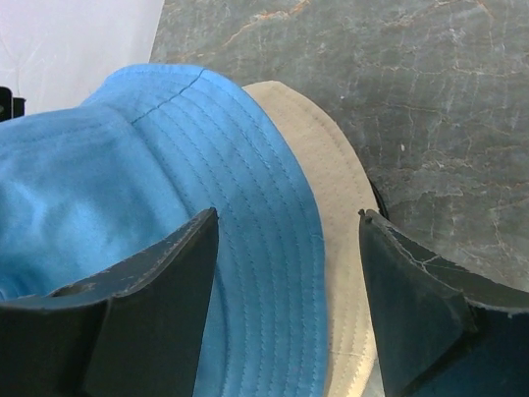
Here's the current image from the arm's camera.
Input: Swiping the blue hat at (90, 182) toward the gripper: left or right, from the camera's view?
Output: Right
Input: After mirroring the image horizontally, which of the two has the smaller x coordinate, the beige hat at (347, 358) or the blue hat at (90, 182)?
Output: The beige hat
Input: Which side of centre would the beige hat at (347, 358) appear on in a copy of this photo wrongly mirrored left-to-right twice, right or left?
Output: Right
